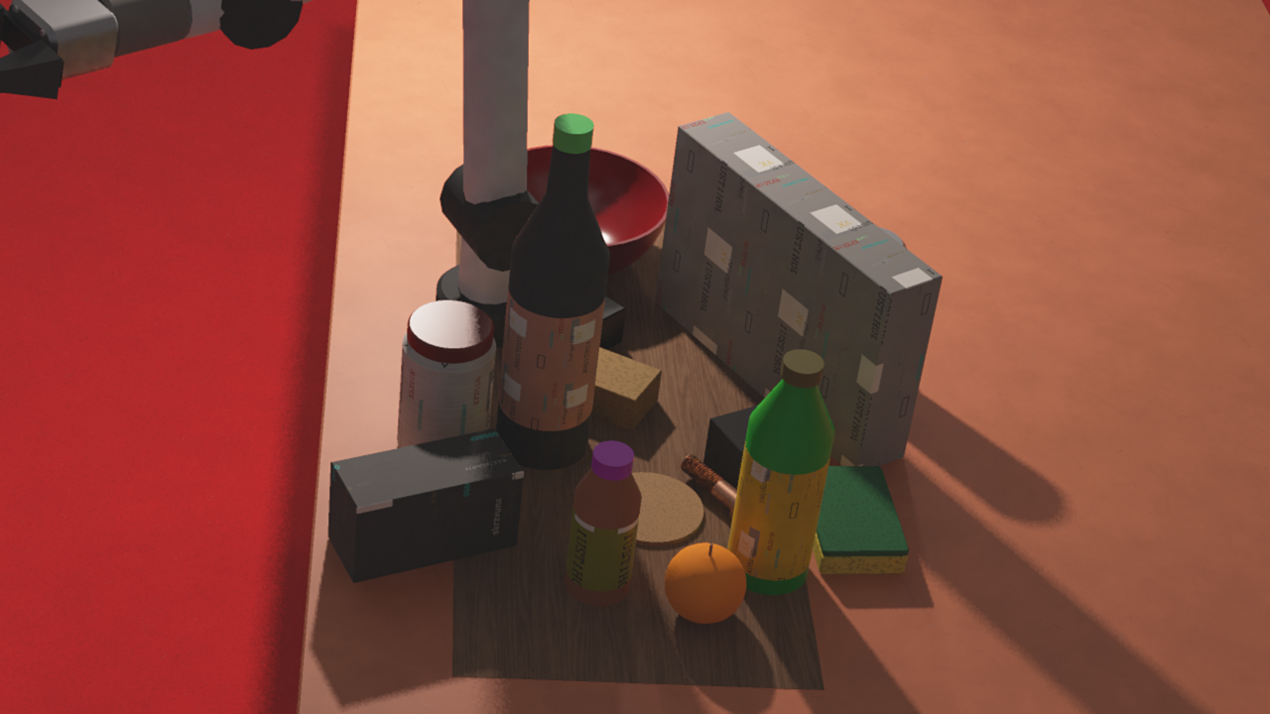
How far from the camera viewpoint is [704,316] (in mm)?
2087

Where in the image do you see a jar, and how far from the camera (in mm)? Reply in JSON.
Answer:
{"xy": [445, 373], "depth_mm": 1861}

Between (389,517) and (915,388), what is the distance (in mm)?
454

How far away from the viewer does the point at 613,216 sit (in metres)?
2.22

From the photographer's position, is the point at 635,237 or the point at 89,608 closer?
the point at 635,237

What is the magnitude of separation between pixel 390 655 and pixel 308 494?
46.67 inches

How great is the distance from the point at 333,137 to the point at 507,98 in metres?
1.68

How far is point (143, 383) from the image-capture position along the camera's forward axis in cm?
305.4

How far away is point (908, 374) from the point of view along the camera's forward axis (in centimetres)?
193.9

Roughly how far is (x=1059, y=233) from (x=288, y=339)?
47.77 inches

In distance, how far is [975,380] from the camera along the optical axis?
210.1cm

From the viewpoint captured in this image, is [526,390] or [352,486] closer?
[352,486]

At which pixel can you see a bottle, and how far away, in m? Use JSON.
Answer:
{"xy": [783, 479], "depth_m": 1.778}

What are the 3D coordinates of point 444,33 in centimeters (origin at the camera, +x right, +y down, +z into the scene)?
(-19.7, -33.6, 250.4)

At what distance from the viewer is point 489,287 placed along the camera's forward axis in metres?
2.05

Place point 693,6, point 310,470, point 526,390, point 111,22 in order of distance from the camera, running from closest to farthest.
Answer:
point 111,22 → point 526,390 → point 693,6 → point 310,470

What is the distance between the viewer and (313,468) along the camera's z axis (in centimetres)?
295.3

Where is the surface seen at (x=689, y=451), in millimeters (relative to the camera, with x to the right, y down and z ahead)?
(44, 78, 1977)

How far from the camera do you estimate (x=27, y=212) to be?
10.945 feet
